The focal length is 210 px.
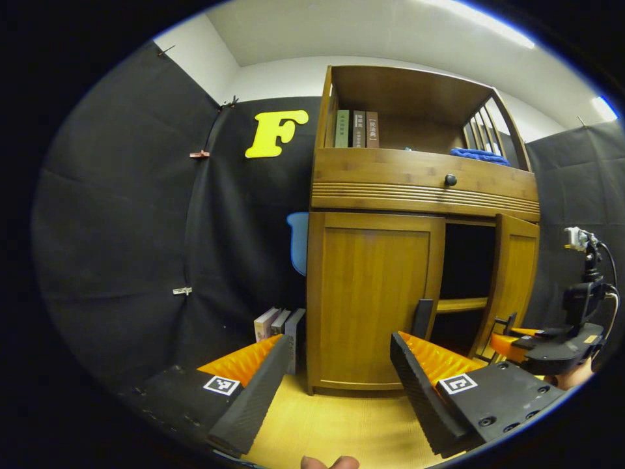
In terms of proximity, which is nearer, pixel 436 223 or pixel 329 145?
pixel 436 223

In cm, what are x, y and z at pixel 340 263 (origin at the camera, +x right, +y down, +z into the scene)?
(5.7, 6.7, 41.5)

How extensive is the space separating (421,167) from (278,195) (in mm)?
653

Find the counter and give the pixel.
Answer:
(327, 423)

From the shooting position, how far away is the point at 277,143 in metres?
0.92

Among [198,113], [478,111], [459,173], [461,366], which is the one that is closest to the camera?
[461,366]

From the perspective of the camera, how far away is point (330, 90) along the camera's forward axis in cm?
48.1

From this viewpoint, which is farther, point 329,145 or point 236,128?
point 236,128

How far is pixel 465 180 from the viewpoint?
0.34 meters

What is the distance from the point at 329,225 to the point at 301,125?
0.80m

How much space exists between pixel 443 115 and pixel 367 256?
2.732ft

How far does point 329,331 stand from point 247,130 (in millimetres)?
1088

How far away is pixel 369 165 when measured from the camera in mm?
401

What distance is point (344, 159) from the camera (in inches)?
16.31

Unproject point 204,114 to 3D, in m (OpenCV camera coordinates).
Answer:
(-0.623, -0.736, 0.847)

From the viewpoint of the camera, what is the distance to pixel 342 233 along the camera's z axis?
1.355 feet

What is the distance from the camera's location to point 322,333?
16.68 inches

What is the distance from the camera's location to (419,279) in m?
0.38
